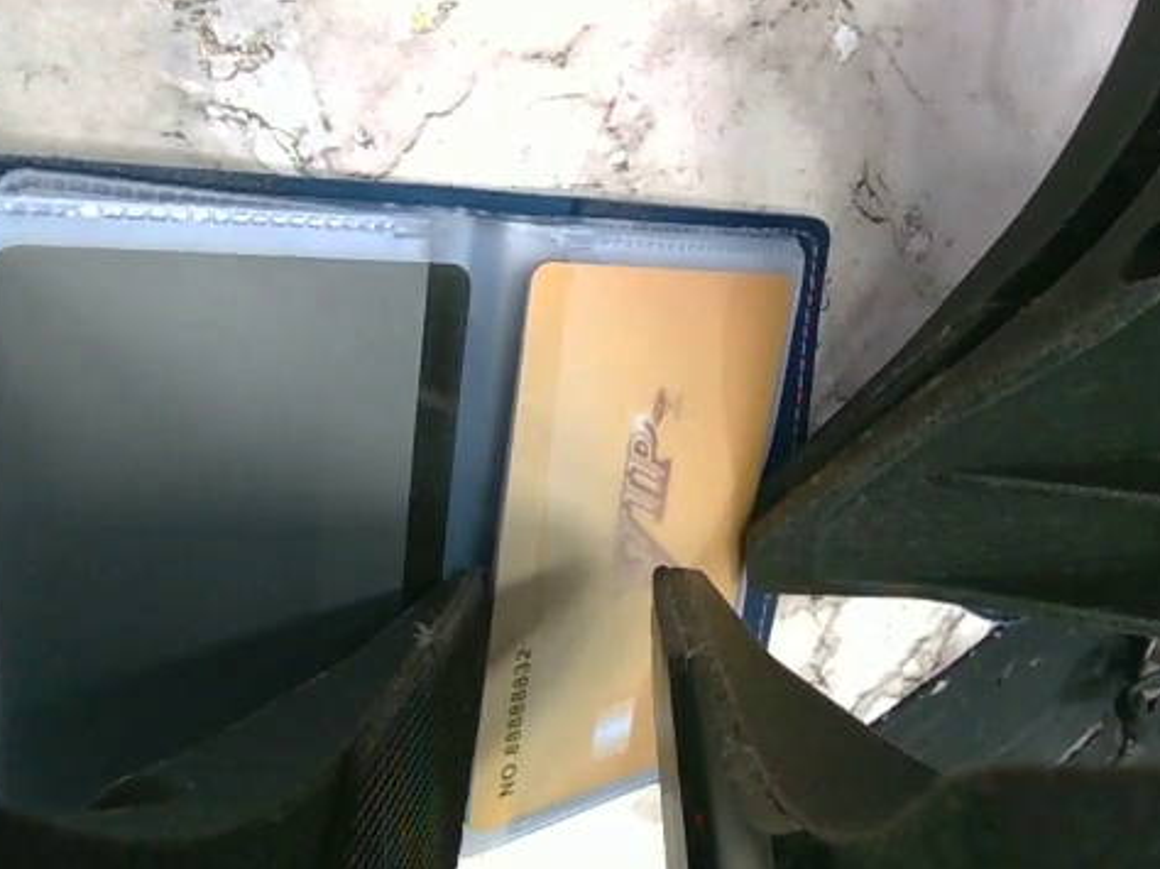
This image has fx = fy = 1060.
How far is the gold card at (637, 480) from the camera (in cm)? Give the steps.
True span ≈ 8.7 cm
Edge pixels: (596, 800), (665, 269)
Apparent span = √((665 - 596)² + (800 - 269)²) = 535 px
Distance from the camera = focal length · true span / apparent span = 1060 · 8.7 / 535 = 17.2 cm
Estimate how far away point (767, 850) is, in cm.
5.0
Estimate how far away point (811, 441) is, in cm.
18.2
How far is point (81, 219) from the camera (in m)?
0.106
